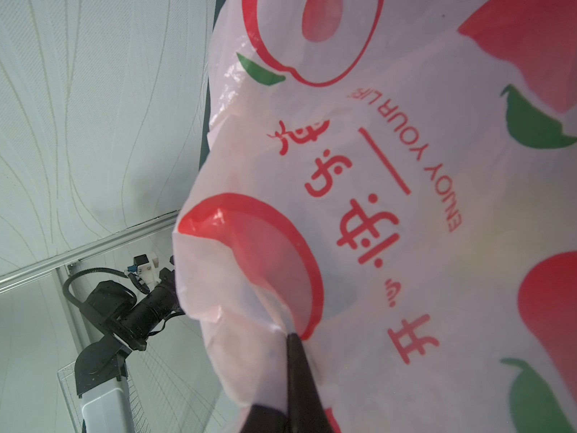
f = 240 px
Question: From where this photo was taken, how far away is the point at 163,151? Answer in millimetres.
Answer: 581 millimetres, roughly.

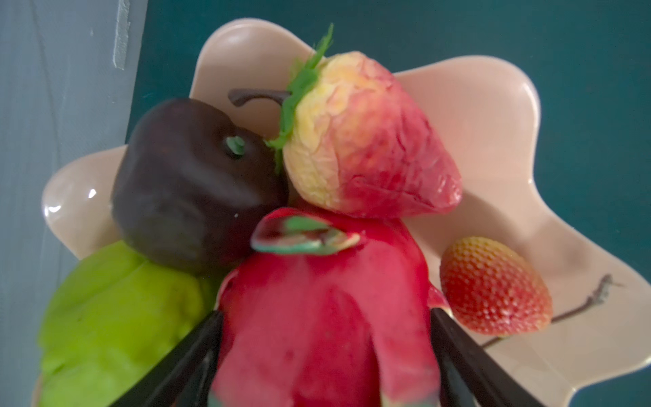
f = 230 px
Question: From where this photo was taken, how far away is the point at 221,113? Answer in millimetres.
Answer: 83 millimetres, roughly.

